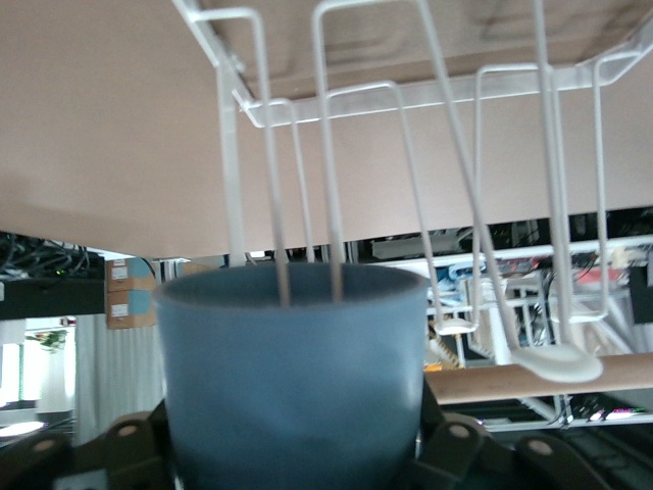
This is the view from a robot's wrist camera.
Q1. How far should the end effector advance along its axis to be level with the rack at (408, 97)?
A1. About 10.9 cm.

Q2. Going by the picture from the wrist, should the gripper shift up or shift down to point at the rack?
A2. Move the hand up.

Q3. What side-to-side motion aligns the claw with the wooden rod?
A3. Should be 12.7 cm right.

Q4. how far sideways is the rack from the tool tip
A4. About 6.2 cm right.

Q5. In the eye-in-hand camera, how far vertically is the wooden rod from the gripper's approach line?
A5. Target offset 1.4 cm up.

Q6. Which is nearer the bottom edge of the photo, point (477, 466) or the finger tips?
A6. Point (477, 466) is closer to the bottom edge than the finger tips.

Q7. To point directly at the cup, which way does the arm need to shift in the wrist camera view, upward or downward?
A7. Up in the wrist-cam view.

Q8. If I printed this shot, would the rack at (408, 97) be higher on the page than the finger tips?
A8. Yes.

